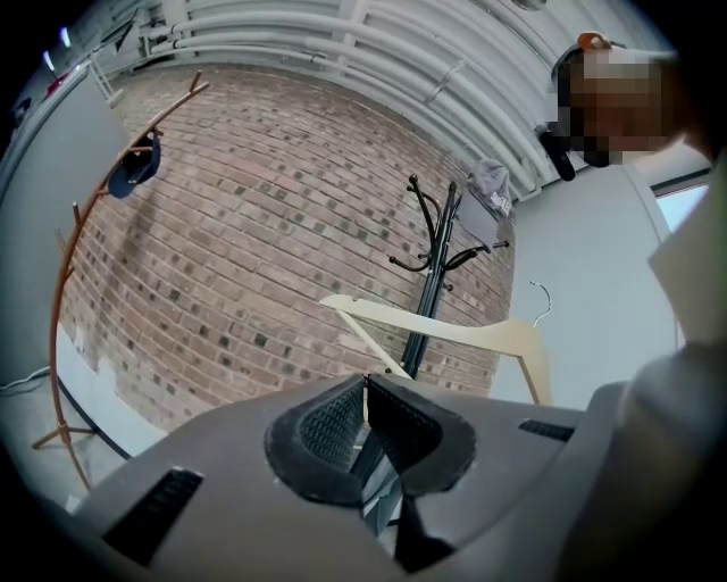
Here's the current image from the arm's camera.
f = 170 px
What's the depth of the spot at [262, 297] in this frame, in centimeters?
roughly 56 centimeters
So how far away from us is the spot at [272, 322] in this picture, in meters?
roughly 0.56 meters
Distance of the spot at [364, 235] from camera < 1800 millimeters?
yes
